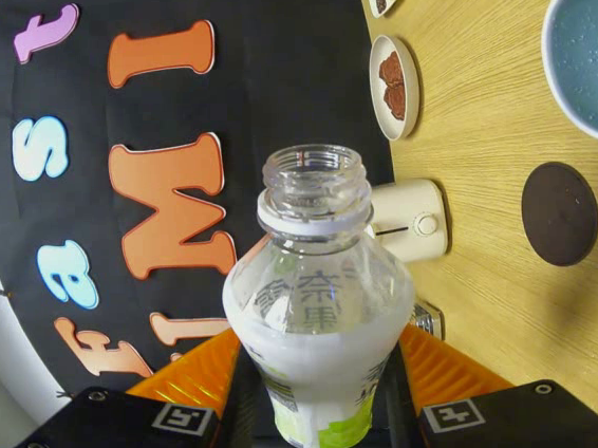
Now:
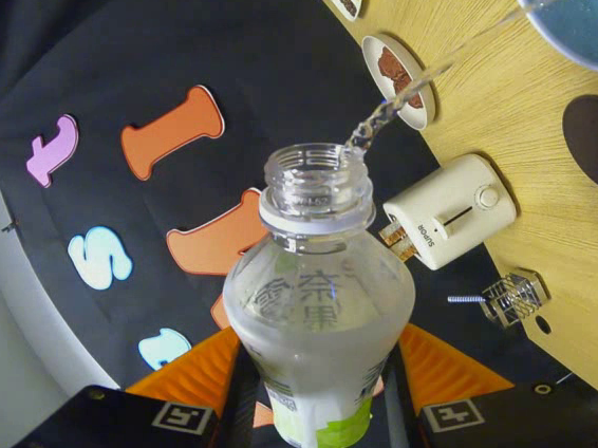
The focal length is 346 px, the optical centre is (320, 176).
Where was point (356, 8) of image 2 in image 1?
[385, 7]
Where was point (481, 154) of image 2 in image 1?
[437, 184]
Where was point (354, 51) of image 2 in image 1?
[363, 44]
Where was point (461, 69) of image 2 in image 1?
[455, 97]
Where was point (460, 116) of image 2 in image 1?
[433, 141]
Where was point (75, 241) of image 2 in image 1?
[24, 124]
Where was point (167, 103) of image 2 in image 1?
[170, 25]
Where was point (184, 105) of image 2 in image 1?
[184, 33]
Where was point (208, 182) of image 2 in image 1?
[173, 112]
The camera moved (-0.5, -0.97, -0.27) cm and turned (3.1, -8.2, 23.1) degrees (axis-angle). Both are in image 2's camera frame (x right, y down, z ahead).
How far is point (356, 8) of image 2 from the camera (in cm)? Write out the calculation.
Match in image 1: (385, 7)
Lens distortion: too large to triangulate
Depth ~ 49.8 cm
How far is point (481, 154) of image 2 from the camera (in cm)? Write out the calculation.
Match in image 1: (437, 184)
Lens distortion: too large to triangulate
Depth ~ 45.0 cm
